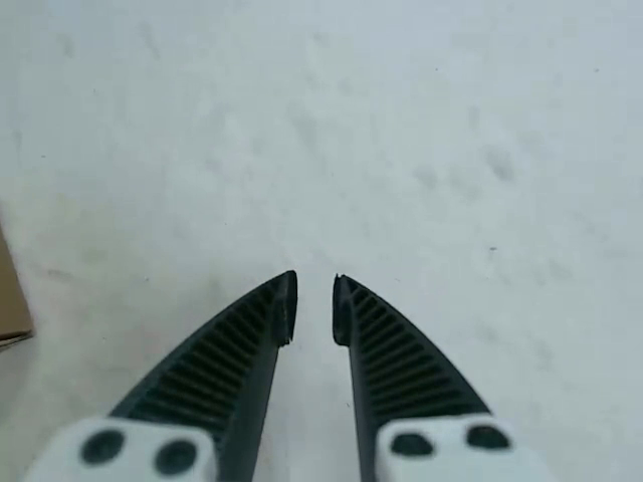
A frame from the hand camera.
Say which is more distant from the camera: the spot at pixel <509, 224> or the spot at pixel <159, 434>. The more distant is the spot at pixel <509, 224>.
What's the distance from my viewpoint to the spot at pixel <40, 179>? Around 21.0 cm.
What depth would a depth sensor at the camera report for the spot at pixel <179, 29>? Looks like 21.3 cm.
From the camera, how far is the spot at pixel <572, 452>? Approximately 16.0 cm.
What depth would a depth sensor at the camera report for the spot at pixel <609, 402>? Approximately 16.1 cm.
